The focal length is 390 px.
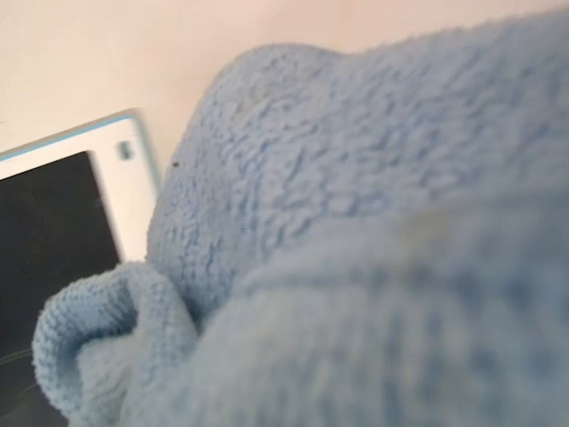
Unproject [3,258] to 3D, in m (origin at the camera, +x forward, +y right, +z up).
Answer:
(0.195, -0.154, -0.023)

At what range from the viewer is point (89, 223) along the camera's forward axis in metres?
0.205

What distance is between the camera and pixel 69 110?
0.204 meters

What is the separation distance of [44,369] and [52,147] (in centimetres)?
15.4

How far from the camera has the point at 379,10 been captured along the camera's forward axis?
241 millimetres

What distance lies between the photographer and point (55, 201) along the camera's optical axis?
0.201 metres

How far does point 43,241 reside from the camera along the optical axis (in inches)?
7.86

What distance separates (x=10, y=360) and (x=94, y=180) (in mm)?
101

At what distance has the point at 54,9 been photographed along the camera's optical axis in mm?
204

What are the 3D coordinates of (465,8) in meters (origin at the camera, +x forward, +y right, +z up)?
(0.252, 0.105, 0.116)

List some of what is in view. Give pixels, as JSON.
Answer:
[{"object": "fluffy light-blue cloth", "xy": [448, 268]}]

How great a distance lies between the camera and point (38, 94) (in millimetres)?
201

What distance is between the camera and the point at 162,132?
0.703 ft
